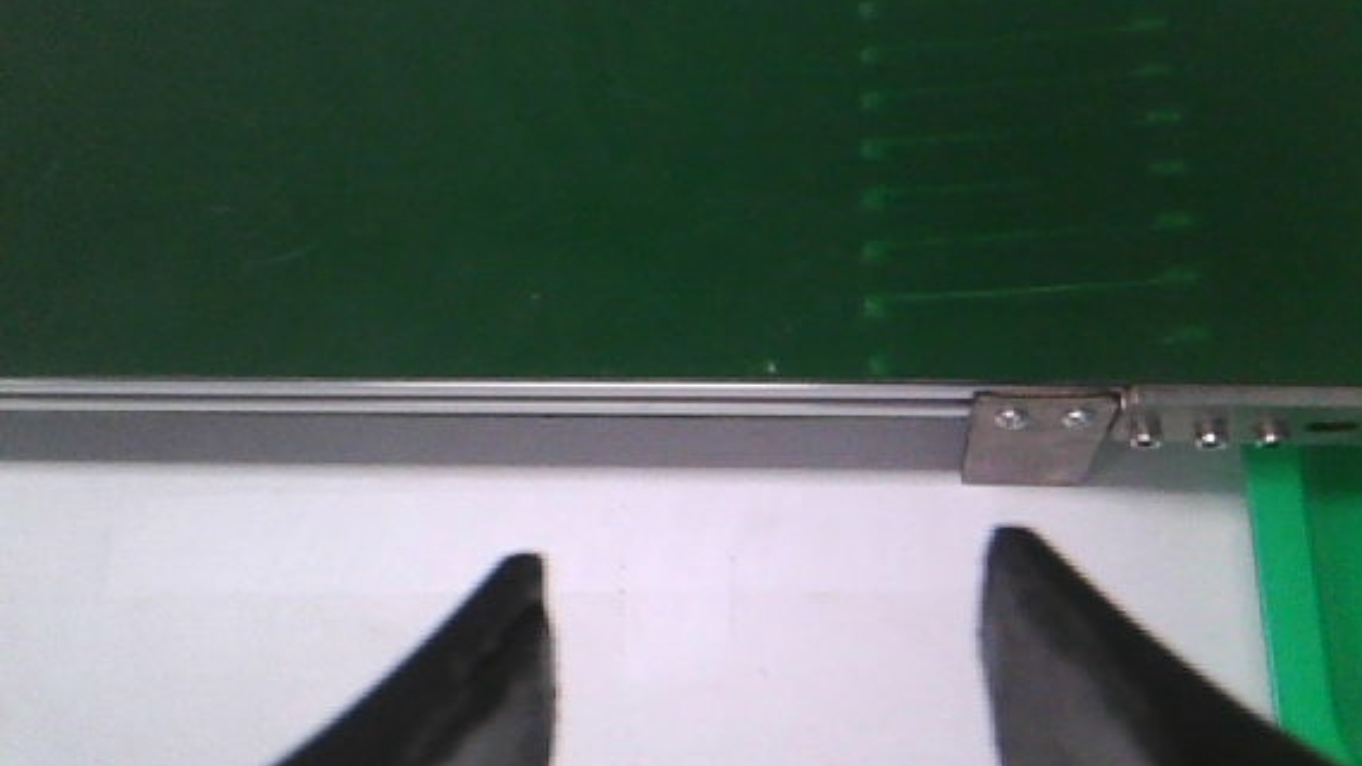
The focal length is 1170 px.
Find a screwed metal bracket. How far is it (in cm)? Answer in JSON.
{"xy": [1043, 435], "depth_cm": 29.8}
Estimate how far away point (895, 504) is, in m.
0.341
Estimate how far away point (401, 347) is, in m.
0.294
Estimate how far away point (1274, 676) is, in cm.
28.7
